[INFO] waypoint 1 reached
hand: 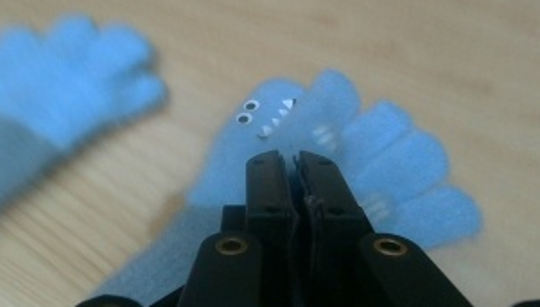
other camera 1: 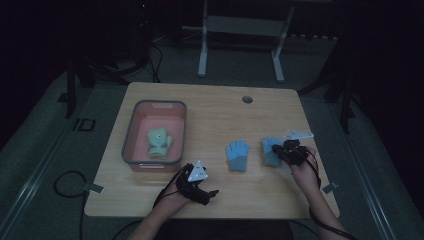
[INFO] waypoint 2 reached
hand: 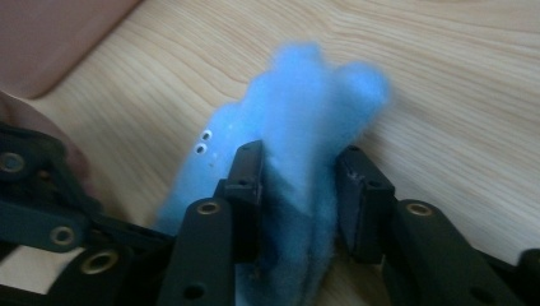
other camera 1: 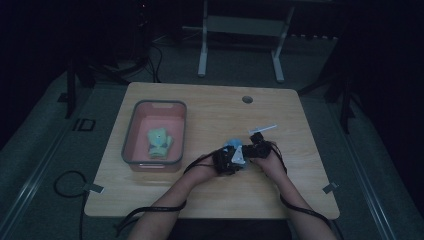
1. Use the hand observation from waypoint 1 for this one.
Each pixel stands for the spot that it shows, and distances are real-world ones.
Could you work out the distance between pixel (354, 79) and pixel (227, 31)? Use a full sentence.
The direct distance between pixel (354, 79) and pixel (227, 31) works out to 7.1 cm.
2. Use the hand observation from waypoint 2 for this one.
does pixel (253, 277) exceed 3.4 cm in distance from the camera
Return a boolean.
True
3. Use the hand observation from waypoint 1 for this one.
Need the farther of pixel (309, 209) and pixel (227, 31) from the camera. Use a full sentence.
Of pixel (309, 209) and pixel (227, 31), the one sitting further away is pixel (227, 31).
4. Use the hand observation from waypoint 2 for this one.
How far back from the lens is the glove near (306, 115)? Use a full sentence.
Seen from the camera, the glove near (306, 115) lies at a depth of 9.4 cm.
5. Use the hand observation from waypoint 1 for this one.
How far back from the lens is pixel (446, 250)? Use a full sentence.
Looking through the camera, pixel (446, 250) is about 15.4 cm away.
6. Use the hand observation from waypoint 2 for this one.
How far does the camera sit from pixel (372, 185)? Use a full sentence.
Looking through the camera, pixel (372, 185) is about 7.2 cm away.
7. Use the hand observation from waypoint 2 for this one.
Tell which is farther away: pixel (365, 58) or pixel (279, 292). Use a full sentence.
Comparing pixel (365, 58) with pixel (279, 292), the object at greater depth is pixel (365, 58).
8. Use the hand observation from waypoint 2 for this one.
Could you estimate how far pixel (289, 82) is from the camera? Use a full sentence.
Pixel (289, 82) is at a depth of 10.1 cm.
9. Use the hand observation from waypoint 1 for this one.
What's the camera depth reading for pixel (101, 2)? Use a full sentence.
The image puts pixel (101, 2) at a depth of 21.0 cm.
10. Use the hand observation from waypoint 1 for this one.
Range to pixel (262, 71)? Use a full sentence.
From the lens, pixel (262, 71) is about 19.5 cm away.
